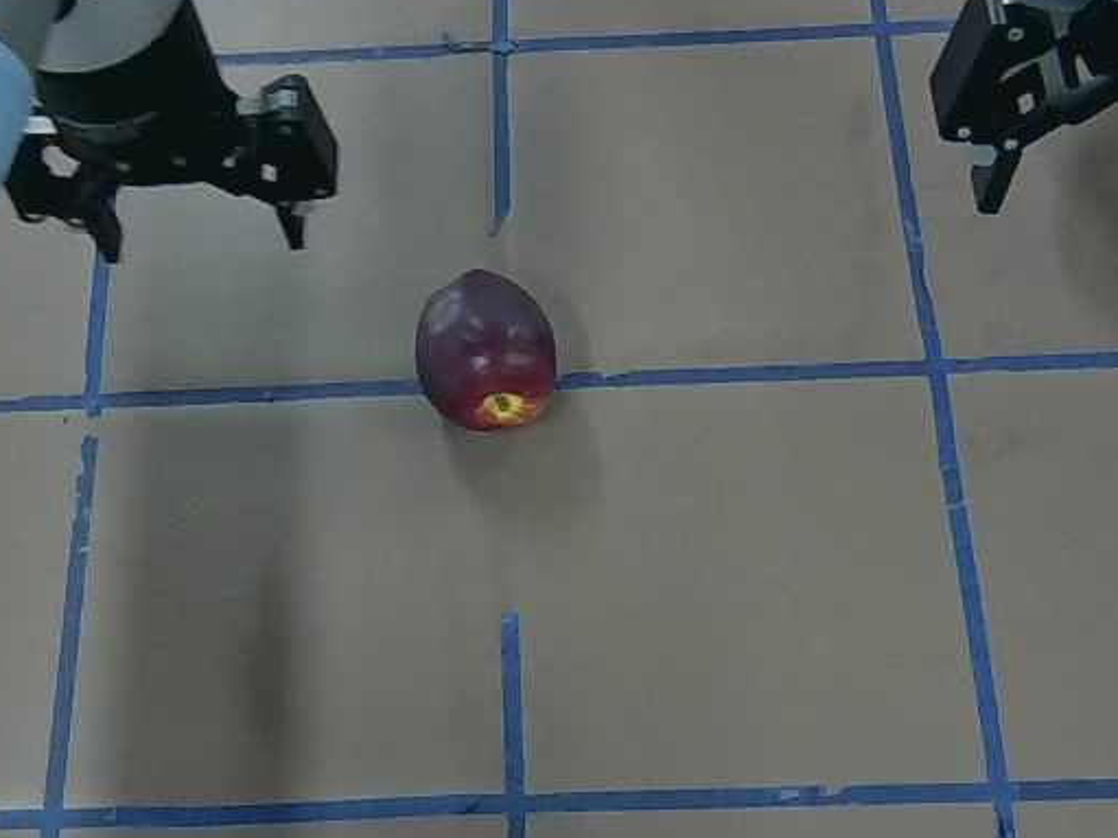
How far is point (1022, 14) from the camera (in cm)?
49.5
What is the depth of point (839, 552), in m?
0.832
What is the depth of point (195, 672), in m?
0.825
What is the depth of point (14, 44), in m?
0.460
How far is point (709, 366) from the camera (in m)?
0.878
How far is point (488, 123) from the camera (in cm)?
95.7
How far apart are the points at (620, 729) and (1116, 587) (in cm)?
27.7
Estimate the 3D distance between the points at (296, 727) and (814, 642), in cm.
27.8
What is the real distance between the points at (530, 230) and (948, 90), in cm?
40.1
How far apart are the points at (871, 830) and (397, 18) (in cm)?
57.5
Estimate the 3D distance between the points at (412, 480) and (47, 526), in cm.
20.9
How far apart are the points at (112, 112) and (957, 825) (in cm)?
53.2
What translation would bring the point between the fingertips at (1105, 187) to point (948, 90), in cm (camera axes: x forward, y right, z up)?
-4.2, -7.4, 2.8
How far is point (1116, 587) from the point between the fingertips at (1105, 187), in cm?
30.8
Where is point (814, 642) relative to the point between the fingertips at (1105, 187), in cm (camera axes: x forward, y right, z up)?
22.3, -6.2, -20.8
